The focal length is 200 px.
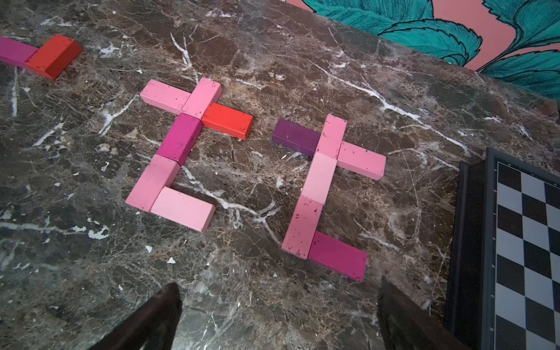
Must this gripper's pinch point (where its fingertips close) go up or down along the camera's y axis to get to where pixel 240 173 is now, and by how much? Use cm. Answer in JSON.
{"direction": "up", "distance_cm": 5.8}

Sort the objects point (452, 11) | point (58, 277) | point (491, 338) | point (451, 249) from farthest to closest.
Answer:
point (452, 11), point (451, 249), point (58, 277), point (491, 338)

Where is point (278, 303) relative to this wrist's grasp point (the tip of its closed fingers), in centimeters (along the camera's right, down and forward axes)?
(0.1, 6.8, 10.8)

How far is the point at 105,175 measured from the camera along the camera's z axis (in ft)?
0.767

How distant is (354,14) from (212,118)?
34.8cm

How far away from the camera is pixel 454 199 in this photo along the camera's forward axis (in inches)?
10.28

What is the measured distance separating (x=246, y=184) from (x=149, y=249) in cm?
12.3

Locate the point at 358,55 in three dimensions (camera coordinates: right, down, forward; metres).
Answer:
(0.139, -0.200, 0.338)

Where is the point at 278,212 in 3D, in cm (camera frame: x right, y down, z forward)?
(0.1, 3.7, 23.6)

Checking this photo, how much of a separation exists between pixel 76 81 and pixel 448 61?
631 millimetres

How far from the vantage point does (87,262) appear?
20.2 centimetres

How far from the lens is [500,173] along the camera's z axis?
235 millimetres

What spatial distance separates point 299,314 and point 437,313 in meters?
0.151

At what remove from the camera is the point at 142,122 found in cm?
26.2

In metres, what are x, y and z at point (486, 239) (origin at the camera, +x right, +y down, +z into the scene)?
(0.220, 0.058, 0.206)

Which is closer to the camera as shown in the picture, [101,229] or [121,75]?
[101,229]

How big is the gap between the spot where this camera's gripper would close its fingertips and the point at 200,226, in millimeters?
141

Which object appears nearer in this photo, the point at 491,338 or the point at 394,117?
the point at 491,338

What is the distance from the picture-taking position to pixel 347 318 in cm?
20.4

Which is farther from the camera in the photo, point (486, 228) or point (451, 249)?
point (451, 249)

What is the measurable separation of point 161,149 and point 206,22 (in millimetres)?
242

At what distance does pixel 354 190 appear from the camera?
25.3cm

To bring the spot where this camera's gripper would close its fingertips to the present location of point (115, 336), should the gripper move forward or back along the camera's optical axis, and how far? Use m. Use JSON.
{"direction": "back", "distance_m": 0.032}

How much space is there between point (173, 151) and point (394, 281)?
291 millimetres

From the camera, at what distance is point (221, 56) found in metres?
0.312

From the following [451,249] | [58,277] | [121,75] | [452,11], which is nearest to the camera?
[58,277]

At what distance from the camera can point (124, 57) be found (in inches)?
11.64
